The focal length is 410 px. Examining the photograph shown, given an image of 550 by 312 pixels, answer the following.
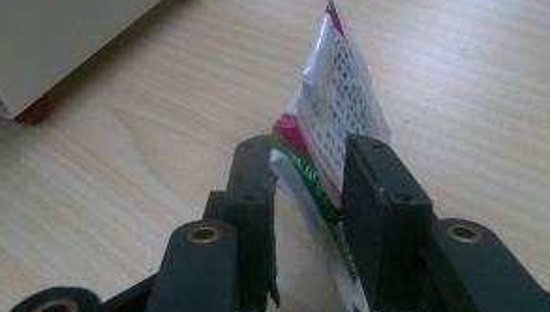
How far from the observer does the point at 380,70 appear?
19.8 cm

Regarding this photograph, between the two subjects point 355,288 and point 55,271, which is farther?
point 55,271

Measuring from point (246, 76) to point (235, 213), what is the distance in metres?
0.131

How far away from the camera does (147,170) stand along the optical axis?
161mm

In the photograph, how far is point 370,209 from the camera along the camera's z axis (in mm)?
80

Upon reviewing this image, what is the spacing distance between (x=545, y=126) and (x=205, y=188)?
146mm

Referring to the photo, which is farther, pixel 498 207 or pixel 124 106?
pixel 124 106

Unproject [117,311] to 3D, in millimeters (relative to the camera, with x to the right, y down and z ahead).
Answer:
(-24, 24, 63)

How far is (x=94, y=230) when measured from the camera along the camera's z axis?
0.145 metres

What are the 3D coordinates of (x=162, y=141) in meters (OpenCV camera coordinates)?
(-0.047, -0.006, 0.170)

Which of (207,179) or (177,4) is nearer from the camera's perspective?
(207,179)

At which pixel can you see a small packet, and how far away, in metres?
(327, 117), 0.107 metres

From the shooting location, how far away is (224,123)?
0.176m

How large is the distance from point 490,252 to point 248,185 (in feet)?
0.142

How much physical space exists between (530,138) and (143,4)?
18.5 cm

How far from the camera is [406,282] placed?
3.03 inches

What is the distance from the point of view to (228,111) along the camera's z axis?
0.181 meters

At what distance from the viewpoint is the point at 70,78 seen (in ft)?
0.639
